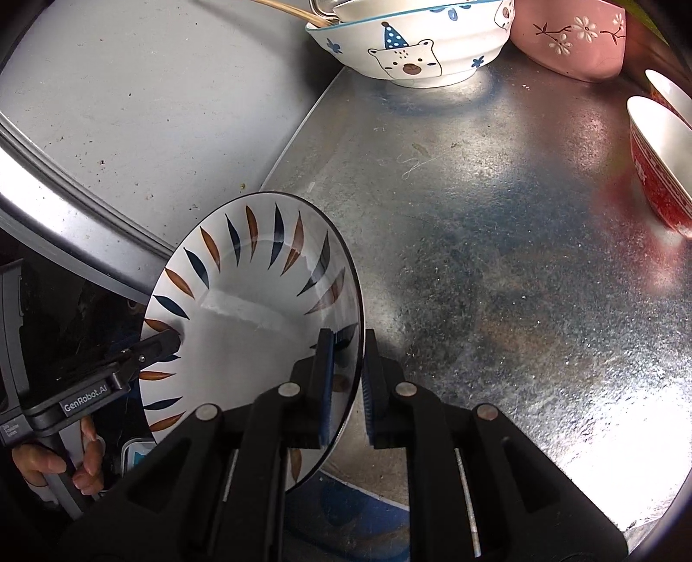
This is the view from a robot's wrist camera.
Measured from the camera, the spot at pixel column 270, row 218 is 170 mm away.
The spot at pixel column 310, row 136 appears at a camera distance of 229 mm.
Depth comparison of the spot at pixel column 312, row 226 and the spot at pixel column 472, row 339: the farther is the spot at pixel column 312, row 226.
